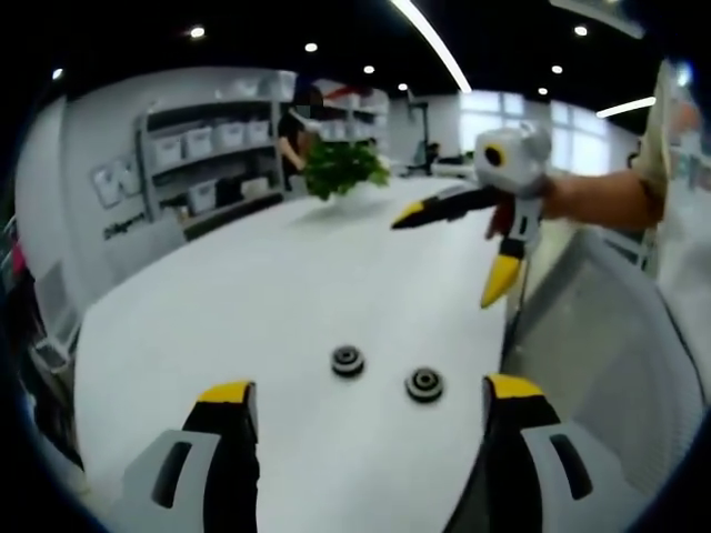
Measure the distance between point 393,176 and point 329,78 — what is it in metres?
2.64

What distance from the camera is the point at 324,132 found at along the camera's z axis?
2787 millimetres

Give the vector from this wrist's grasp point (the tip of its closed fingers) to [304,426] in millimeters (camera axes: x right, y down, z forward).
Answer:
(-69, 110, 96)

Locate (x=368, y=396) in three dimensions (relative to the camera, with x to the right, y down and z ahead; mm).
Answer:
(4, 143, 244)

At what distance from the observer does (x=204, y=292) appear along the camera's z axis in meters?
0.47

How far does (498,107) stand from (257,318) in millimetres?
5291

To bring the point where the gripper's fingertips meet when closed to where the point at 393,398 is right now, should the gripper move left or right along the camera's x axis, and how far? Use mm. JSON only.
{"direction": "right", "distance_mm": 30}

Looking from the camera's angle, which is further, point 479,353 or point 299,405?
point 479,353

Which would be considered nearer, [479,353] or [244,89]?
[479,353]

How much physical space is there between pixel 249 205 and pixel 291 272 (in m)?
2.46

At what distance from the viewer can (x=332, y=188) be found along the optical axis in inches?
33.44

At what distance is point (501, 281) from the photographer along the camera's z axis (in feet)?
0.55

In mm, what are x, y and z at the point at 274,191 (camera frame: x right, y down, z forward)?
(-968, -876, 2313)

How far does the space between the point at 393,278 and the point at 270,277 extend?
0.917 ft

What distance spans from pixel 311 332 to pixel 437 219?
242 mm

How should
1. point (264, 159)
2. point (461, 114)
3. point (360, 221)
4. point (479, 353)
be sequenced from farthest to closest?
point (461, 114) → point (264, 159) → point (360, 221) → point (479, 353)

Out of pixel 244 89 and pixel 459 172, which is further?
pixel 459 172

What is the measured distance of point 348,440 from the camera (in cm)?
19.7

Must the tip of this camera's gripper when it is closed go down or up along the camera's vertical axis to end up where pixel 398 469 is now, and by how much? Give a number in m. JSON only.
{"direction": "down", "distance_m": 0.128}

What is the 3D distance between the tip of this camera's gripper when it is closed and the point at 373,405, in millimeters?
149

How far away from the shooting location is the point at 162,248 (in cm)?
86.0

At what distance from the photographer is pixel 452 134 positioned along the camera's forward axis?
4038 mm

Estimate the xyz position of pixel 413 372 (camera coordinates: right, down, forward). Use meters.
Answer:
(0.057, 0.115, 0.250)

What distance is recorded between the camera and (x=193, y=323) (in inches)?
14.59

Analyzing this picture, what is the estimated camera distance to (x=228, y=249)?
0.71 metres

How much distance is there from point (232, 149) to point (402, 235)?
1.99m

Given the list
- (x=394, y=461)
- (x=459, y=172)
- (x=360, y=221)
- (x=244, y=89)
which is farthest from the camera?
(x=459, y=172)
